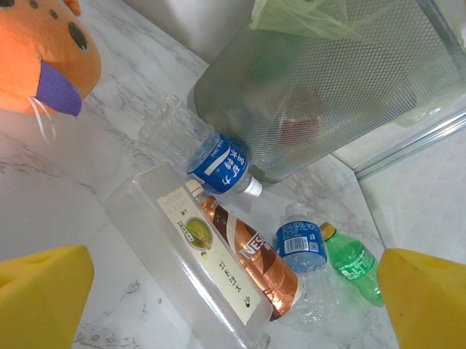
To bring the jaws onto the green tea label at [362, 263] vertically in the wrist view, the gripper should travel 0.277 metres down.
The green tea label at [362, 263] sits 0.454 metres from the camera.
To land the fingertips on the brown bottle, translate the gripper 0.043 metres to the right, 0.157 metres down and 0.121 metres forward.
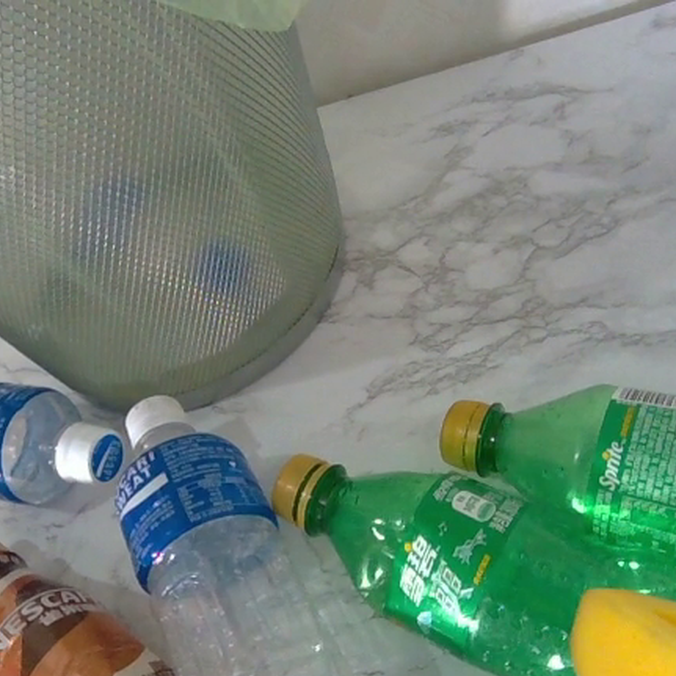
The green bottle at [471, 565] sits 0.200 metres from the camera.
